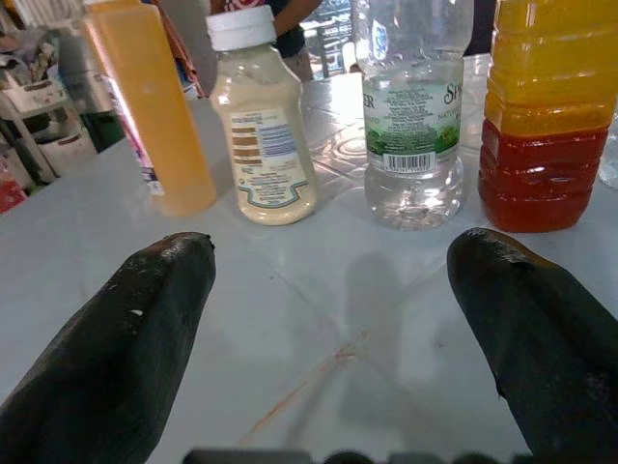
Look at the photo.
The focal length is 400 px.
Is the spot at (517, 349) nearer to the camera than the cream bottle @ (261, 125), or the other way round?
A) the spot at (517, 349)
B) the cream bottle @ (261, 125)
A
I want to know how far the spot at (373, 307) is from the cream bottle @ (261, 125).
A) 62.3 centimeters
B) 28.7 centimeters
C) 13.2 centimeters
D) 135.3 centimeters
C
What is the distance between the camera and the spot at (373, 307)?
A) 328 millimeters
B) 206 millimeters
B
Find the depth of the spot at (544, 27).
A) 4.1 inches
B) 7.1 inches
B
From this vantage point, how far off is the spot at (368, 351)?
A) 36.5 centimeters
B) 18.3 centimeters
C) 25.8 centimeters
B
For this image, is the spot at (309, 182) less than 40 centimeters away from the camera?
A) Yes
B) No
A
